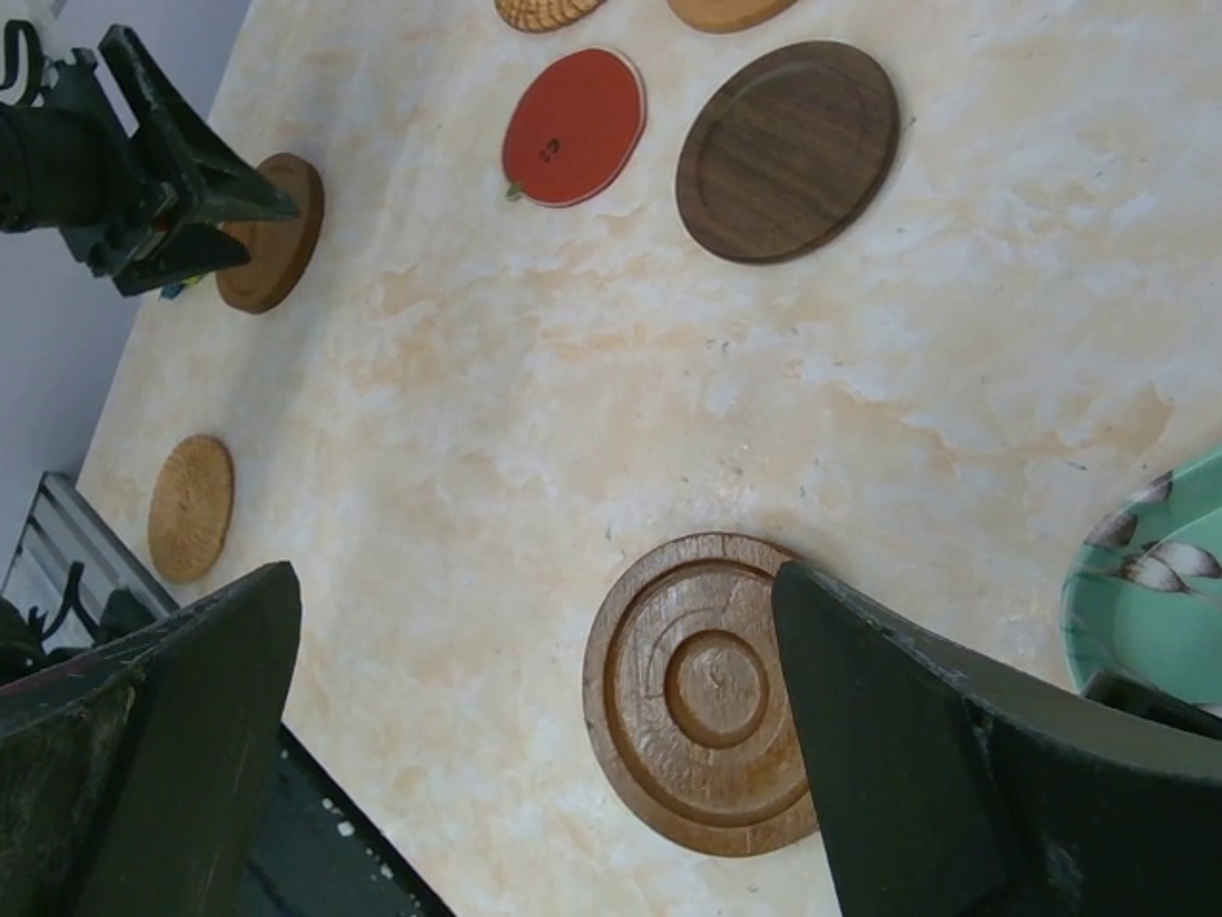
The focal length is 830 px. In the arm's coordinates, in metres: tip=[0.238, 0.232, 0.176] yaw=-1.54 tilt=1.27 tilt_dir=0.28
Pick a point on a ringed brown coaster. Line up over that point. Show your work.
Ringed brown coaster: at (690, 721)
Spot straight below the gripper: (848, 647)
Offset right in the picture ≈ -0.059 m
Offset up in the picture ≈ -0.023 m
Picture right, in the arm's axes = (cos(yaw), sin(yaw)) = (cos(-1.54), sin(-1.54)) = (0.031, -1.000)
Picture up, in the arm's axes = (-sin(yaw), cos(yaw)) = (1.000, 0.031)
Move = offset right × picture right + offset up × picture up = -0.059 × (0.031, -1.000) + (-0.023) × (1.000, 0.031) = (-0.025, 0.058) m
Target = tip + move = (0.238, 0.232) + (-0.025, 0.058) = (0.213, 0.290) m
Length of the move = √((-0.025)² + 0.058²) = 0.063 m
Lined up already (within 0.02 m)? 0.063 ≥ 0.02, so no
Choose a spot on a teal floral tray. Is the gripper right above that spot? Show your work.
Teal floral tray: at (1217, 577)
Spot straight below the gripper: (848, 647)
Offset right in the picture ≈ 0.100 m
Offset up in the picture ≈ 0.011 m
Picture right, in the arm's axes = (cos(yaw), sin(yaw)) = (cos(-1.54), sin(-1.54)) = (0.031, -1.000)
Picture up, in the arm's axes = (-sin(yaw), cos(yaw)) = (1.000, 0.031)
Move = offset right × picture right + offset up × picture up = 0.100 × (0.031, -1.000) + 0.011 × (1.000, 0.031) = (0.014, -0.100) m
Target = tip + move = (0.238, 0.232) + (0.014, -0.100) = (0.252, 0.132) m
Length of the move = √(0.014² + (-0.100)²) = 0.101 m
Lined up (within 0.02 m)? 0.101 ≥ 0.02, so no
